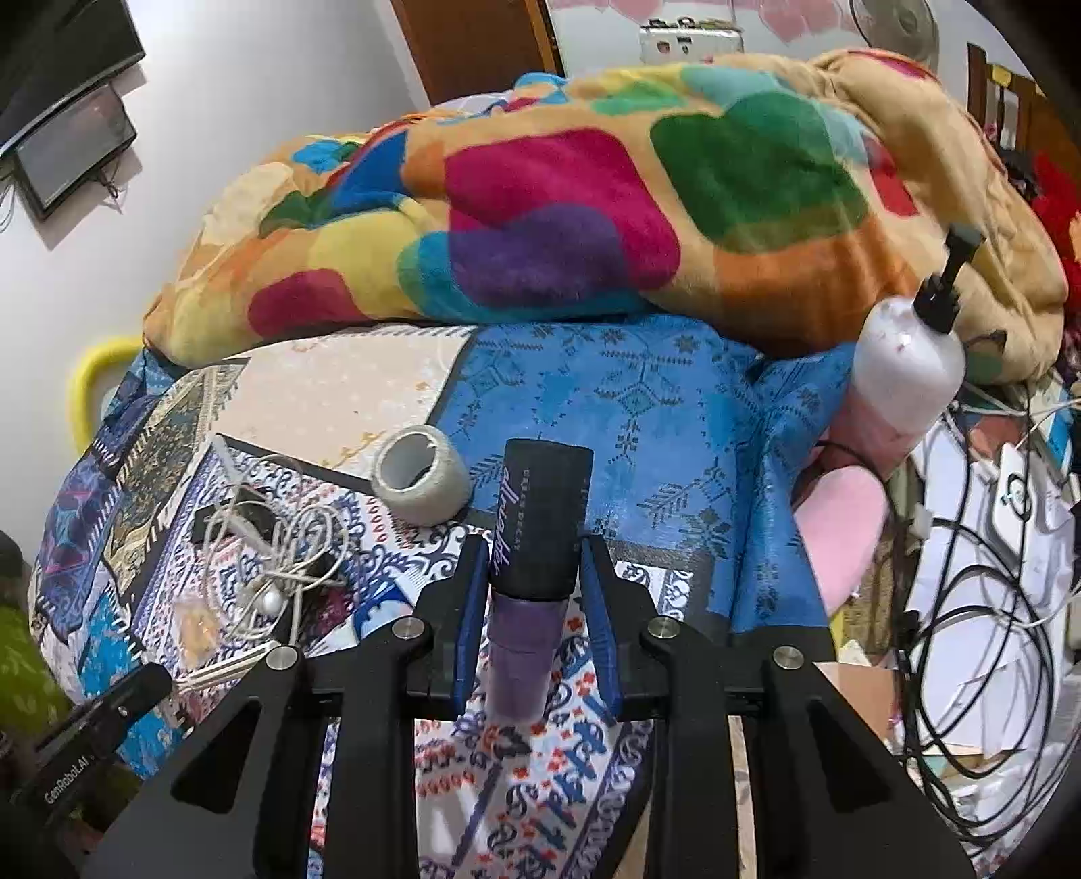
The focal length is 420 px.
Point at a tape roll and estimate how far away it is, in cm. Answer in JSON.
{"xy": [418, 474], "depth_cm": 16.9}
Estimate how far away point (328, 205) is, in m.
0.394
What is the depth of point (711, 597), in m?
0.129
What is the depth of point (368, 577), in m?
0.166
